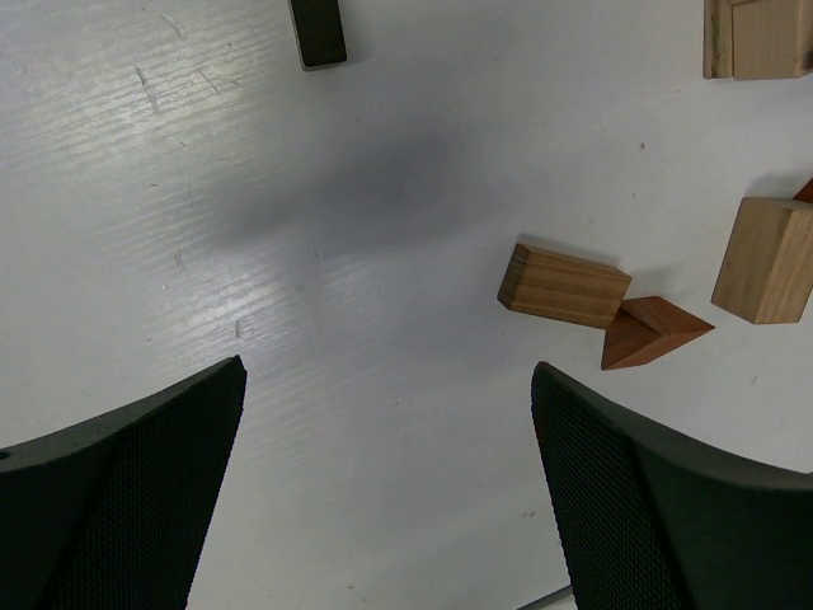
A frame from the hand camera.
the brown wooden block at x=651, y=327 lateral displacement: right 121 mm
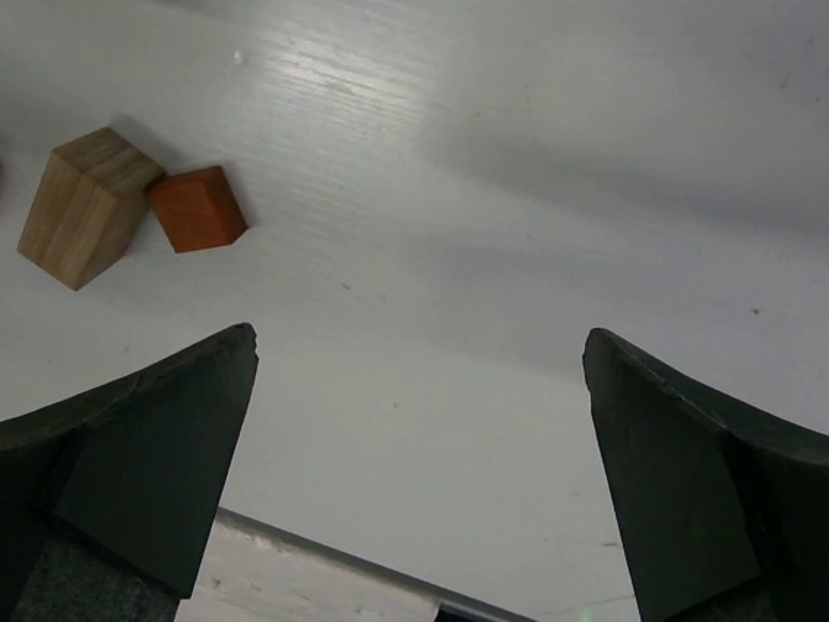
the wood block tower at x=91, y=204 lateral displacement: left 128 mm
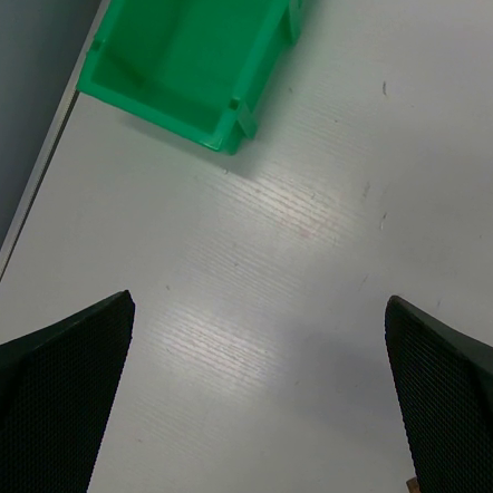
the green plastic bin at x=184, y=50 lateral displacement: left 78 mm
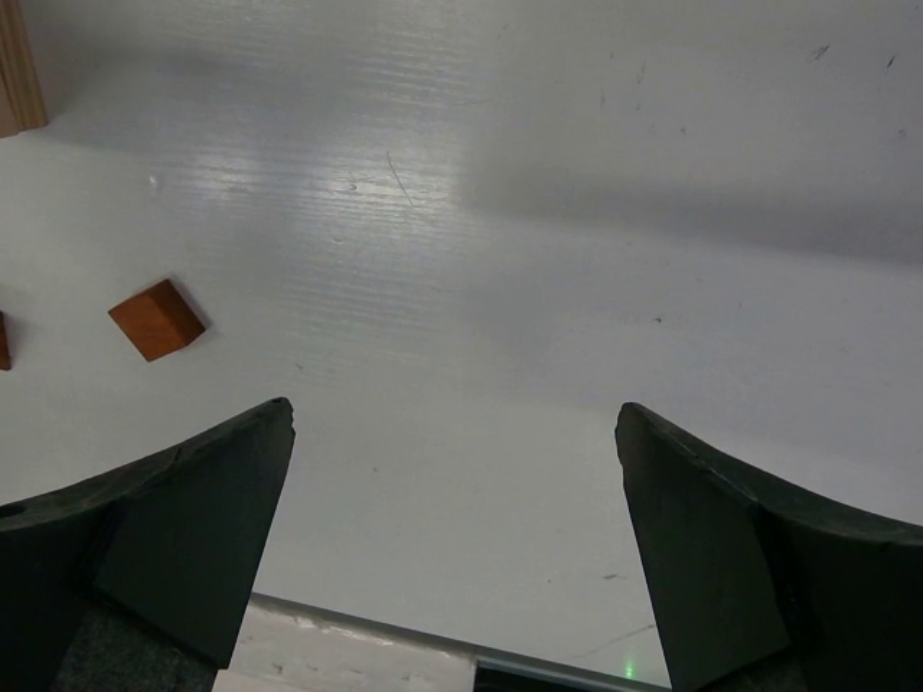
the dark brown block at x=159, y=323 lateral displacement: left 138 mm
